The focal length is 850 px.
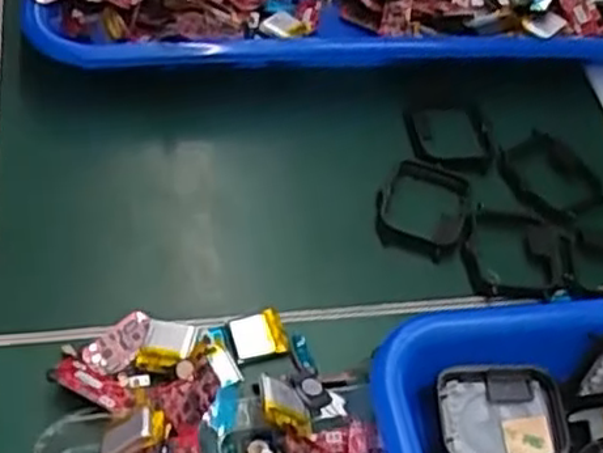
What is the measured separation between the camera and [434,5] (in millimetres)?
415

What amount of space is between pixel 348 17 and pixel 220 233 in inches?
5.72

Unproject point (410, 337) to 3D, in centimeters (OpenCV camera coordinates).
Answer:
(3.7, 3.7, 28.9)

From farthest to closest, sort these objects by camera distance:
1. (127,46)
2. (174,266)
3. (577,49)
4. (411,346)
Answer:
(577,49) > (127,46) > (174,266) > (411,346)

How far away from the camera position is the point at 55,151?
400 millimetres

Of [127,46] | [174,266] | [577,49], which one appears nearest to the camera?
[174,266]

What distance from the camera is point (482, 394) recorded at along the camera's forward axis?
0.295 m

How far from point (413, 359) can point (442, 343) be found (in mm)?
13

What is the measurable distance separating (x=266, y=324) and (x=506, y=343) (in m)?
0.088

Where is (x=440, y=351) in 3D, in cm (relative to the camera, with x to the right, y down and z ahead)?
(4.7, 4.3, 29.2)

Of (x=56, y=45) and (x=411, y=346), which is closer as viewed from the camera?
(x=411, y=346)

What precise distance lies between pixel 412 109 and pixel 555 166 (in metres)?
0.070

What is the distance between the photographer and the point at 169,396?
27.9 cm

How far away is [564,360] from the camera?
1.001ft

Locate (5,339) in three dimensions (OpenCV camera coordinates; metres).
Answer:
(-0.109, 0.042, 0.314)

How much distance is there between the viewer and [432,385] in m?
0.290

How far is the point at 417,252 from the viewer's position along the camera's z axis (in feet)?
1.169

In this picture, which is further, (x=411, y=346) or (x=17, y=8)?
(x=17, y=8)

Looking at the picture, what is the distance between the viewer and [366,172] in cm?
37.0

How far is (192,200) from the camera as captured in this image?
0.359m

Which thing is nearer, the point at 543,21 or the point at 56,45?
the point at 56,45

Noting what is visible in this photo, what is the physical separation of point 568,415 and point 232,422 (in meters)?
0.116

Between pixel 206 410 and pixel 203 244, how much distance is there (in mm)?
79
